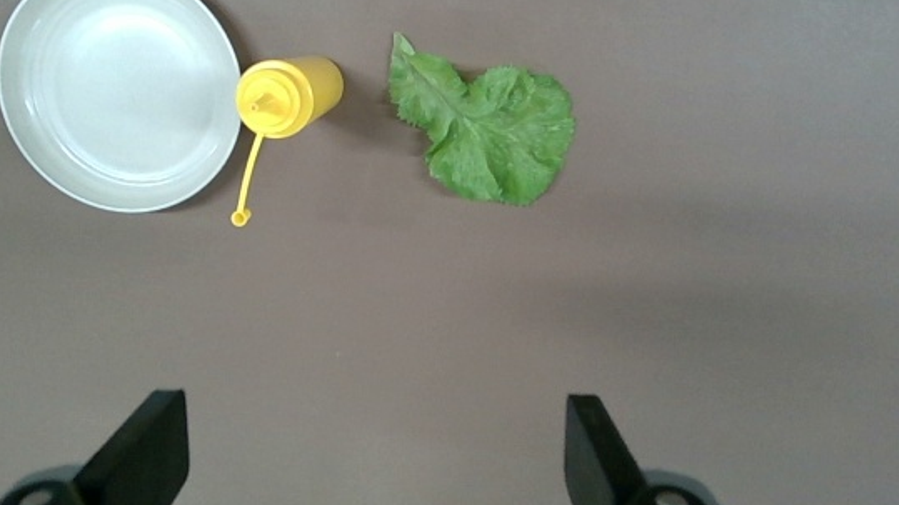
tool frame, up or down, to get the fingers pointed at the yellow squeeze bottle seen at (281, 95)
For pointing at the yellow squeeze bottle seen at (281, 95), the required vertical shift in the tool frame is up.
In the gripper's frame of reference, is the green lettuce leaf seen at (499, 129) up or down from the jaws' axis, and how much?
The gripper's vertical error to the green lettuce leaf seen at (499, 129), expressed in its own frame, is 5.4 cm up.
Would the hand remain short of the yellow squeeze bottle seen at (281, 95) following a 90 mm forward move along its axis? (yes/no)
yes
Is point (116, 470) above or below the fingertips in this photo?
In the photo, point (116, 470) is below the fingertips.
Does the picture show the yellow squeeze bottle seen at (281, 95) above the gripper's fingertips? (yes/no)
Yes.
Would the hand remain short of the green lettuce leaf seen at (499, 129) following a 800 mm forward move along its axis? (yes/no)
no
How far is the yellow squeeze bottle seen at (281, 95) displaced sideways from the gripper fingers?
7.1 cm to the left to line up with the yellow squeeze bottle seen at (281, 95).
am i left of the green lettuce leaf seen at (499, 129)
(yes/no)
yes
